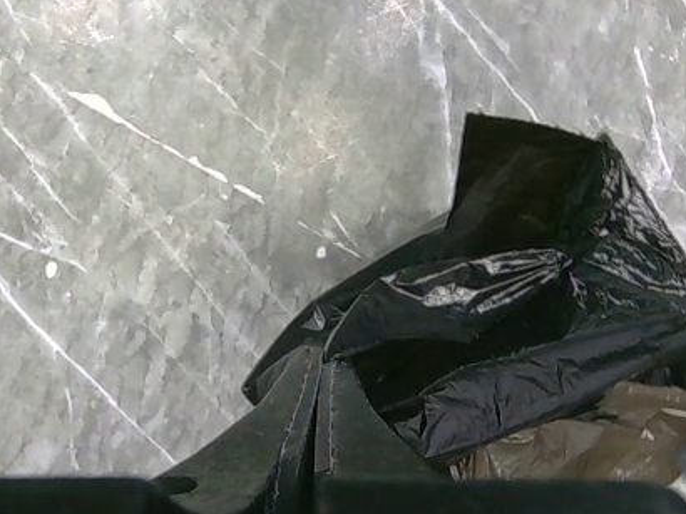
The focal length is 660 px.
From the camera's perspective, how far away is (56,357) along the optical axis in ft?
1.13

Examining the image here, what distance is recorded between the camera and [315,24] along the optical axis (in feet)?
1.18

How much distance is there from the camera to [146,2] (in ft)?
1.11

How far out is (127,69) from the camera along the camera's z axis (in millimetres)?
340

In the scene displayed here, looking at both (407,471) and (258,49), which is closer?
(407,471)

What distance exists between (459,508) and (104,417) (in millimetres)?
357

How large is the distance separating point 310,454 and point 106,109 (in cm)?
29.3

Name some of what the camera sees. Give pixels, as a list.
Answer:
- trash bags [534, 315]

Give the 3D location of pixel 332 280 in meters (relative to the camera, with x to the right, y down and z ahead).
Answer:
(-0.006, 0.014, 0.376)

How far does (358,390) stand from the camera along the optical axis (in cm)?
11.7

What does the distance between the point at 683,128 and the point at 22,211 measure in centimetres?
39.3

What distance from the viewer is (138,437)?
1.179ft

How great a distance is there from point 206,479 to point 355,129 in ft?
1.01

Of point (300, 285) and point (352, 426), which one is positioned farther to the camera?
point (300, 285)

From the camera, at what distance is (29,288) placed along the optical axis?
0.34 meters

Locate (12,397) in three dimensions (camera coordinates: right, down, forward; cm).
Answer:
(-17.4, 7.4, 34.2)

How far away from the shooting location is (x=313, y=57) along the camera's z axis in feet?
1.19

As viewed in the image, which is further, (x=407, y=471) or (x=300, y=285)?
(x=300, y=285)
